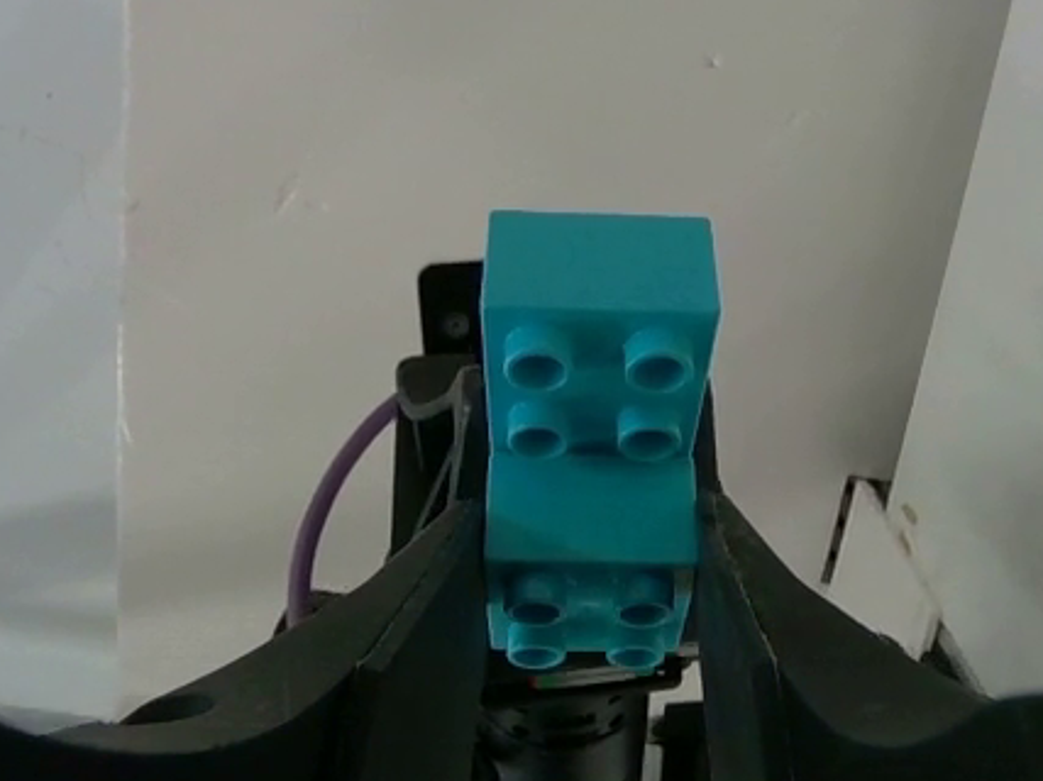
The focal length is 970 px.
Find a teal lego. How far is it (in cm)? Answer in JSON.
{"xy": [602, 303], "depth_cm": 12.6}
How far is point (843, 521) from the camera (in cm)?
74.1
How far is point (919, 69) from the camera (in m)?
0.64
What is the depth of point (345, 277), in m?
0.67
